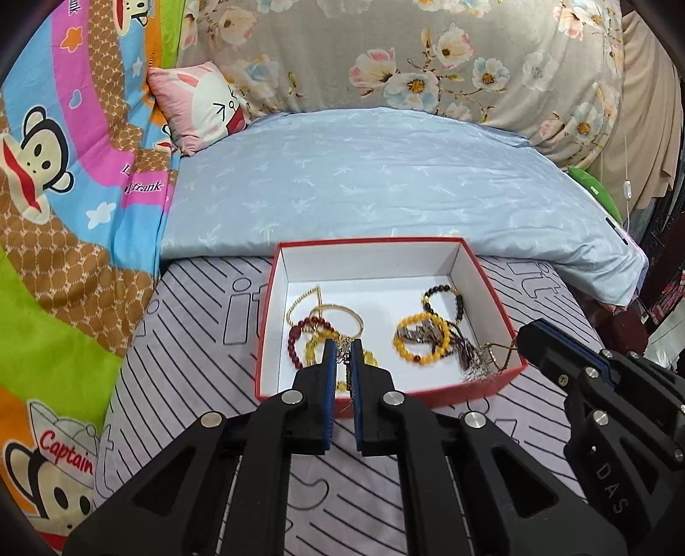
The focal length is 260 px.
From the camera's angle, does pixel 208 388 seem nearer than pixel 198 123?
Yes

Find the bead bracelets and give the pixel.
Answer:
(421, 342)

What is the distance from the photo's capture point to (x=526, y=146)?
2.748 feet

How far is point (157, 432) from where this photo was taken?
185 millimetres

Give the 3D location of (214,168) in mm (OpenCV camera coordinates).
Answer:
(-310, -266, 547)

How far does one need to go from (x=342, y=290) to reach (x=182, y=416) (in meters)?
0.241

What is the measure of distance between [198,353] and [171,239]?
0.204 meters

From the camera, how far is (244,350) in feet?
0.878

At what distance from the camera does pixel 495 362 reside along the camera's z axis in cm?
22.3

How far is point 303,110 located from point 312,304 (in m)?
0.924

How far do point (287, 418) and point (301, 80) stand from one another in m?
1.075

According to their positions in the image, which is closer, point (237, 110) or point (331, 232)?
point (331, 232)

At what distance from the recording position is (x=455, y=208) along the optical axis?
41.7cm

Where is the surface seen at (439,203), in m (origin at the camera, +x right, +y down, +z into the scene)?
(0.169, -0.129, 0.424)

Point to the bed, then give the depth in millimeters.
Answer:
(180, 325), 285 millimeters

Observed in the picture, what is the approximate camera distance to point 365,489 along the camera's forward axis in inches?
6.62

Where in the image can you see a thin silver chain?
[342, 352]

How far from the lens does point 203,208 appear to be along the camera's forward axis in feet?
1.351

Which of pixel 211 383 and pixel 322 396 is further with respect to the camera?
pixel 211 383

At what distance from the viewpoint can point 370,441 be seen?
65mm

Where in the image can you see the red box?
(427, 394)
